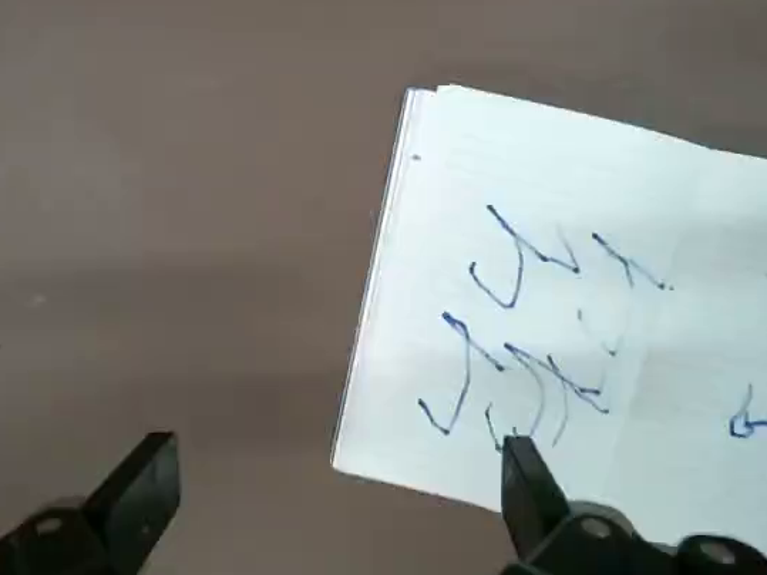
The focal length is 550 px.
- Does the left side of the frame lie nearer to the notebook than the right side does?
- no
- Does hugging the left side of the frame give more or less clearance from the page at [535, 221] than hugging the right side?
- more
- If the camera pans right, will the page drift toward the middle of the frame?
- yes
